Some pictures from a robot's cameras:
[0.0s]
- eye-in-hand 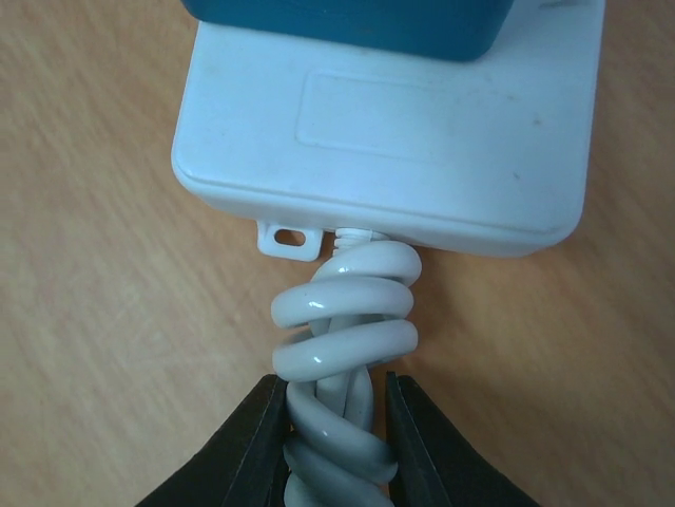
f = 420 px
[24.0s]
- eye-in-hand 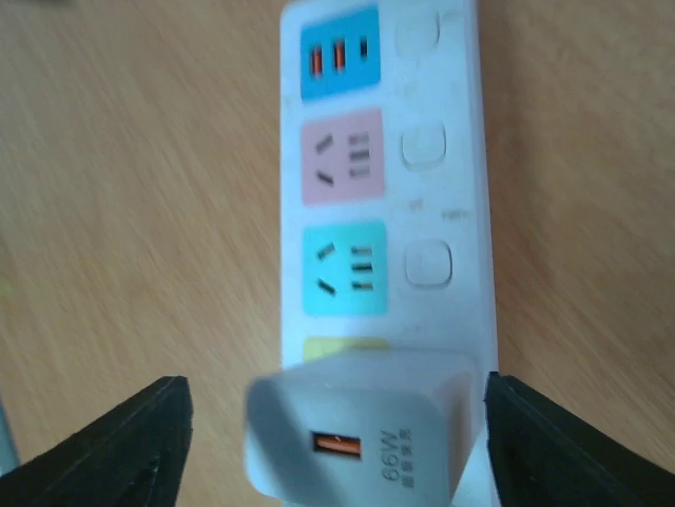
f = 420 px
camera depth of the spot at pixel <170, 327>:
22.5 cm
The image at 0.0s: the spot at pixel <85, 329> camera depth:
10.9 cm
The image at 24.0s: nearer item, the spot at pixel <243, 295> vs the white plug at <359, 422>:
the white plug at <359, 422>
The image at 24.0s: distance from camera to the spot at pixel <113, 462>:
6.7 cm
